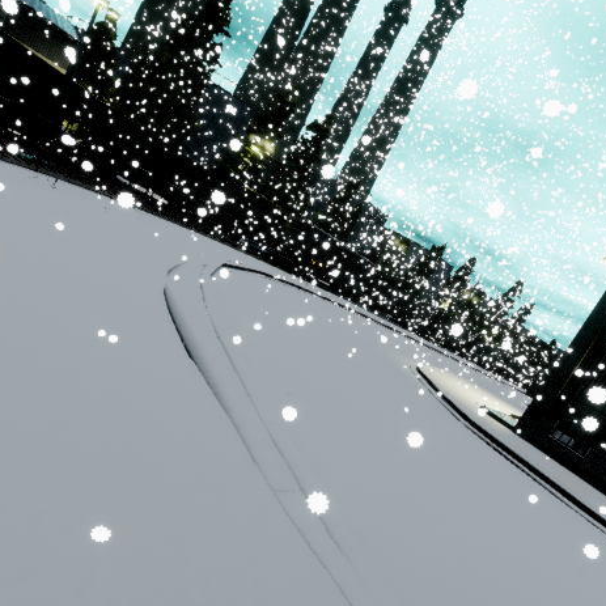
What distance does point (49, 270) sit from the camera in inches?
290

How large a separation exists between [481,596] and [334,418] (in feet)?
13.3

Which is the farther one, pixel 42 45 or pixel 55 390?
pixel 42 45

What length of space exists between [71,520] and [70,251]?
7461 millimetres

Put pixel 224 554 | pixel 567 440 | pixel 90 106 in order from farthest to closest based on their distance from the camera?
pixel 90 106 → pixel 567 440 → pixel 224 554

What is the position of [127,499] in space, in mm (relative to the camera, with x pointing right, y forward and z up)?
(-1375, 3238, -1553)

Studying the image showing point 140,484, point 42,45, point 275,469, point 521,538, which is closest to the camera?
point 140,484

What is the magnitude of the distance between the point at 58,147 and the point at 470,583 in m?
29.2

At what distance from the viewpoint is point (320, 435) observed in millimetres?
7141

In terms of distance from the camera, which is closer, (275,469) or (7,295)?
(275,469)

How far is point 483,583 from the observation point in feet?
16.9

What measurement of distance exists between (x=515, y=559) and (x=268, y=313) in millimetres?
11263

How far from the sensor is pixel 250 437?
5121mm

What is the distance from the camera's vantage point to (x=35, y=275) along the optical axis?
682 cm

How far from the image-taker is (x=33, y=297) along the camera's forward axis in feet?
19.6

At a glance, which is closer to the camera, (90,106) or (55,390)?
(55,390)

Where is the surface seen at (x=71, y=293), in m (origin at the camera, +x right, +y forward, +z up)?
(-3.65, 6.83, 0.11)

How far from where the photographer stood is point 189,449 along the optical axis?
4.29 m

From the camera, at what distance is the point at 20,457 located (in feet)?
10.4

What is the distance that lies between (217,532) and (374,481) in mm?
3753

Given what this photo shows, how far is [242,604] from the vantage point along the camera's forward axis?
111 inches

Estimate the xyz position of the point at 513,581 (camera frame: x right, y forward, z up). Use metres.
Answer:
(3.04, 5.59, -4.02)

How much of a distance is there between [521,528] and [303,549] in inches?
251
